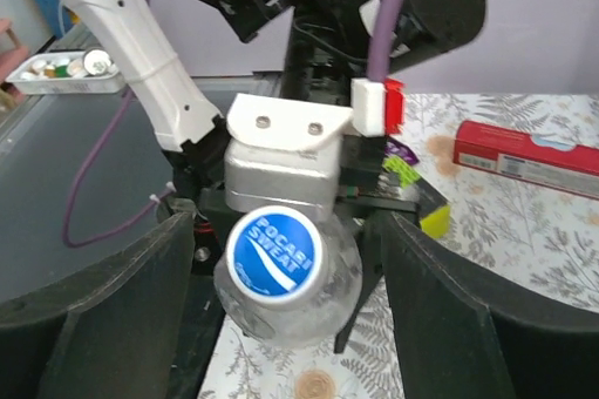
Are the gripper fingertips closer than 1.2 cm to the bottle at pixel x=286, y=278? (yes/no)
no

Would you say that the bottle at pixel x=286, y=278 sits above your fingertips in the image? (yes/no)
no

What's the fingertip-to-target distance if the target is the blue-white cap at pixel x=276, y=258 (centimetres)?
1.8

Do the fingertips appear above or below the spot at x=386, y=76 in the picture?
below

